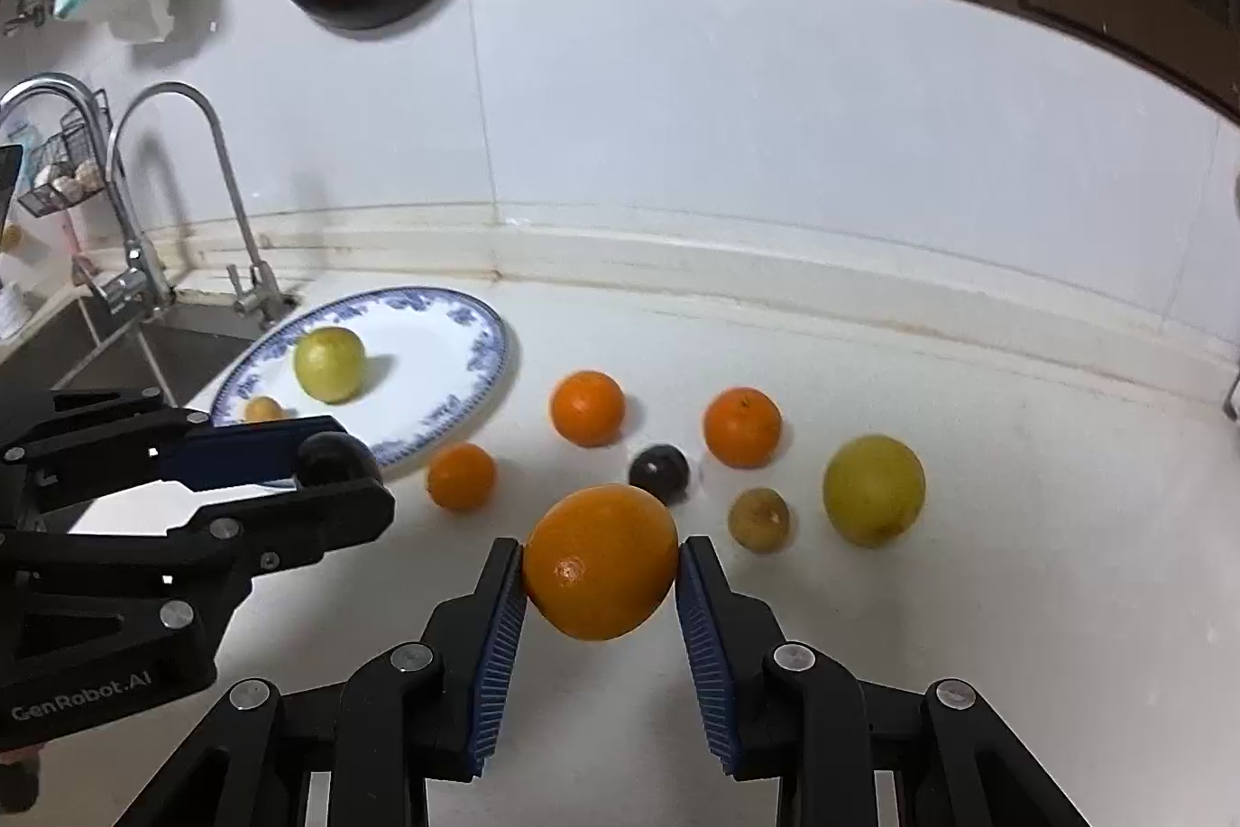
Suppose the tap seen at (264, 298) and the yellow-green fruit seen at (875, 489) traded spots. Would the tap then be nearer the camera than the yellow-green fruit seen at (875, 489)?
yes
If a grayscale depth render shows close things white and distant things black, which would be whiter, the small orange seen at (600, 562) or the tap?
the small orange
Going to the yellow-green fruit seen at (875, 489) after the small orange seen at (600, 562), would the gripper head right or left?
right
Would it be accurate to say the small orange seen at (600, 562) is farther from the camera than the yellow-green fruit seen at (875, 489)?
no
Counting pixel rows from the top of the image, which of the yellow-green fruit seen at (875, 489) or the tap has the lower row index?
the tap
